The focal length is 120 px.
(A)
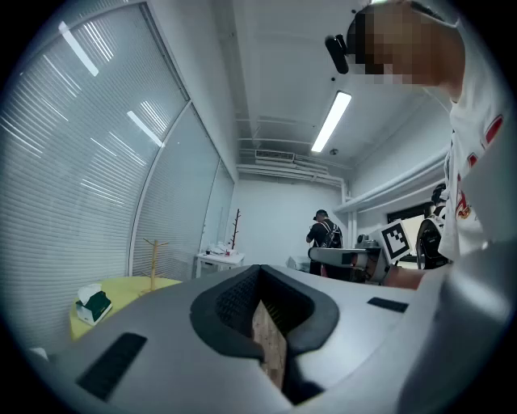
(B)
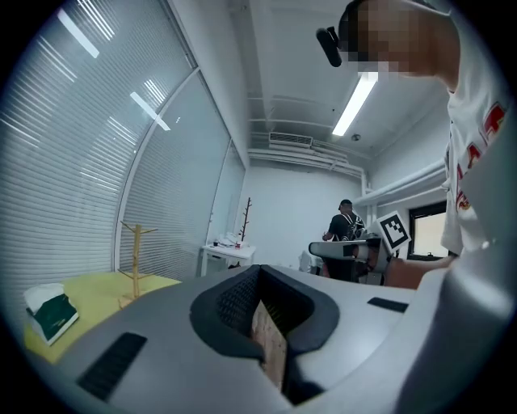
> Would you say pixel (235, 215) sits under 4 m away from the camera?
Yep.
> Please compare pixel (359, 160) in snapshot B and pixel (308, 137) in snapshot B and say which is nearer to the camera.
In the depth comparison of pixel (359, 160) in snapshot B and pixel (308, 137) in snapshot B, the closer one is pixel (308, 137) in snapshot B.
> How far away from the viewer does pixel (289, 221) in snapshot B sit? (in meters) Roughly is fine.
Looking through the camera, pixel (289, 221) in snapshot B is about 2.6 m away.
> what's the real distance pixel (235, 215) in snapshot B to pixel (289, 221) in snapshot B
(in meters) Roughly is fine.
The direct distance between pixel (235, 215) in snapshot B and pixel (289, 221) in snapshot B works out to 1.1 m.
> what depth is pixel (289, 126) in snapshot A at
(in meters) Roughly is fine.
The scene depth at pixel (289, 126) in snapshot A is 2.3 m.
